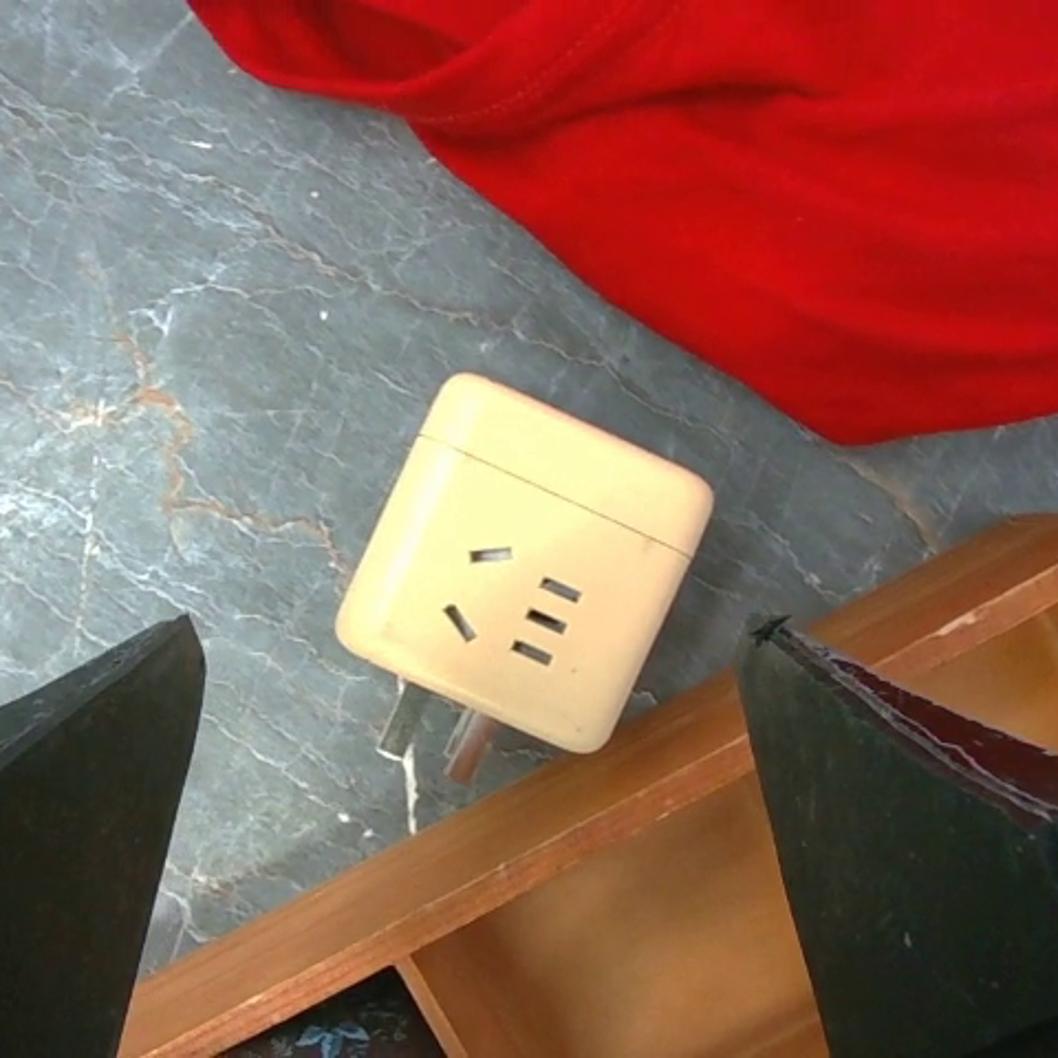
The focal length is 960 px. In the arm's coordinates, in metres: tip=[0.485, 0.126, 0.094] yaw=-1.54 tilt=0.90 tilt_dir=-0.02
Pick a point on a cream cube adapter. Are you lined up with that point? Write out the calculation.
Cream cube adapter: at (530, 563)
Where the gripper would land if it went straight down: (462, 625)
Gap right in the image ~ 0.012 m
Gap up in the image ~ 0.011 m
Image right, in the arm's axes = (cos(yaw), sin(yaw)) = (cos(-1.54), sin(-1.54)) = (0.031, -1.000)
Image up, in the arm's axes = (-sin(yaw), cos(yaw)) = (1.000, 0.031)
Move = gap right * image right + gap up * image up = 0.012 * (0.031, -1.000) + 0.011 * (1.000, 0.031) = (0.011, -0.012) m
New position = tip + move = (0.485, 0.126) + (0.011, -0.012) = (0.496, 0.114) m
Length of the move = sqrt(0.011**2 + (-0.012)**2) = 0.016 m
Lined up (within 0.02 m)? 0.016 < 0.02, so yes
